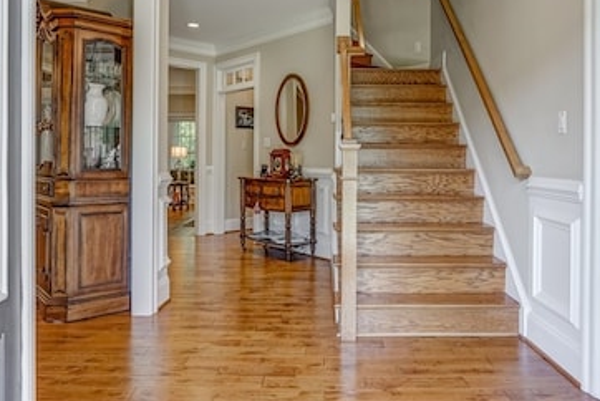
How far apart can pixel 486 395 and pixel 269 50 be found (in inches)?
188

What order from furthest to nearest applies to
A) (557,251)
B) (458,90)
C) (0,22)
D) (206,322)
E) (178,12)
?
(178,12) > (458,90) > (206,322) > (557,251) > (0,22)

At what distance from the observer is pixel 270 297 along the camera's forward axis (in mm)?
3945

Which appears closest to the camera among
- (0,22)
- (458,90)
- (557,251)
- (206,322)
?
(0,22)

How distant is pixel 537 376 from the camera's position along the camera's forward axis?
2.48 meters

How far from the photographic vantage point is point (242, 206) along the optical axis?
5.86 meters

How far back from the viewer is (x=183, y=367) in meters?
2.70

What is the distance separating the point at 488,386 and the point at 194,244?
14.6ft

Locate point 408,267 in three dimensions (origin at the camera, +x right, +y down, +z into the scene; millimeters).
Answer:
(690, 418, 3212)

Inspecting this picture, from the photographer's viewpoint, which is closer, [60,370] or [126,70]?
[60,370]

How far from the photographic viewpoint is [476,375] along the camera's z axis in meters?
2.51

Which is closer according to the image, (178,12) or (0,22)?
(0,22)

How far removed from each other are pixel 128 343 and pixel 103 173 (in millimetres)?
1148

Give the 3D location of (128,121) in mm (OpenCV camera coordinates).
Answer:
(-1162, -544, 3555)

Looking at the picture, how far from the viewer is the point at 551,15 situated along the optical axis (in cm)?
258

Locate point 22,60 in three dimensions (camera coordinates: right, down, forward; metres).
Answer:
(-0.82, -0.42, 1.56)

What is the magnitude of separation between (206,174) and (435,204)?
12.8ft

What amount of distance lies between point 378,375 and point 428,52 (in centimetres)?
405

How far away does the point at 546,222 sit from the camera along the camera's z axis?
2.70m

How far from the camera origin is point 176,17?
5.42 m

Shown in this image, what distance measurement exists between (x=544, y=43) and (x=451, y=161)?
1539 millimetres

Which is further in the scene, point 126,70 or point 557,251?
point 126,70

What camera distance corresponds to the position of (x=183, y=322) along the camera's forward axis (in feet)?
11.2
